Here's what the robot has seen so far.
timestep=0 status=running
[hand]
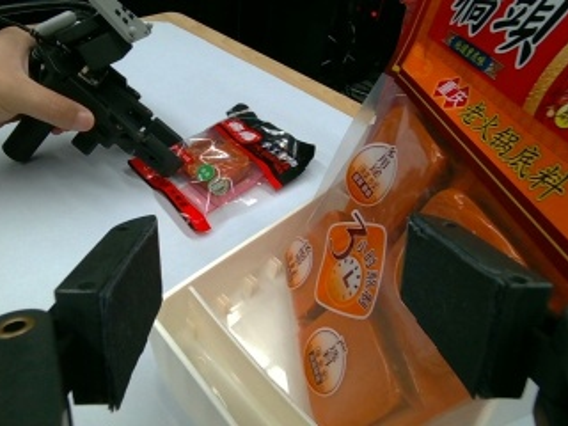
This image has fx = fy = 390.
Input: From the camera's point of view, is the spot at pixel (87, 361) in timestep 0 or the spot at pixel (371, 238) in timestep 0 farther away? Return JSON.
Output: {"answer": "spot at pixel (371, 238) in timestep 0"}
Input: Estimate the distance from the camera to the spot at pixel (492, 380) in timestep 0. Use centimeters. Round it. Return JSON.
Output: {"answer_cm": 7}
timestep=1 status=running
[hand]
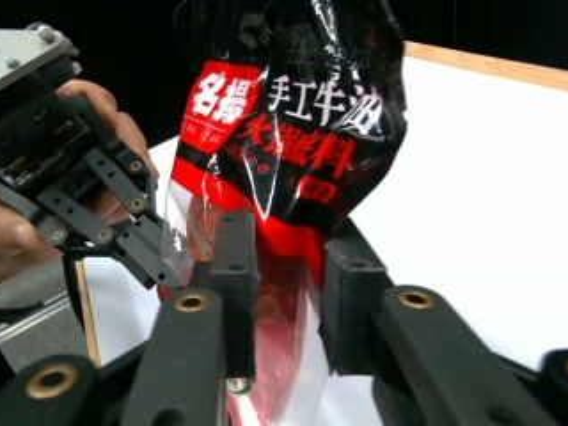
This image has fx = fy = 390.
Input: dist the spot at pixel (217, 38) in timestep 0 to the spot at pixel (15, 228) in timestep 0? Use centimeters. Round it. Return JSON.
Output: {"answer_cm": 46}
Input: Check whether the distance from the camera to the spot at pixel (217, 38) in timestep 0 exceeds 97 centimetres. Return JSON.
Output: {"answer": false}
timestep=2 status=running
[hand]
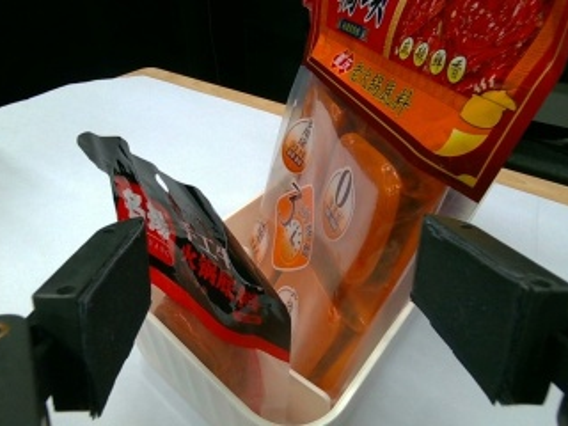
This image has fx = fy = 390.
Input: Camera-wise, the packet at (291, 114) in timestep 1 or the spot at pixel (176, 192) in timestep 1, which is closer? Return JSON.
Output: {"answer": "packet at (291, 114) in timestep 1"}
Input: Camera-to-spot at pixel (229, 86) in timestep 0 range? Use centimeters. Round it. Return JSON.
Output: {"answer_cm": 49}
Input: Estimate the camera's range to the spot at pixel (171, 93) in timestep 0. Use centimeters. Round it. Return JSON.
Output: {"answer_cm": 46}
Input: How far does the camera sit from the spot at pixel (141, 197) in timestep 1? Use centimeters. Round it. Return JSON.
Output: {"answer_cm": 17}
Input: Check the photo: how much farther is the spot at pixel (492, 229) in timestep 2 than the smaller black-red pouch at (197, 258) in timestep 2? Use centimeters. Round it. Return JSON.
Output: {"answer_cm": 23}
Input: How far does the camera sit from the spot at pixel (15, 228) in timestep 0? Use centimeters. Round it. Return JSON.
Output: {"answer_cm": 28}
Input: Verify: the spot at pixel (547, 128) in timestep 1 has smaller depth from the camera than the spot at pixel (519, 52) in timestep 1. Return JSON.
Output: {"answer": true}
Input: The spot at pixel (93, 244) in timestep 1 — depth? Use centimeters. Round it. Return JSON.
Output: {"answer_cm": 17}
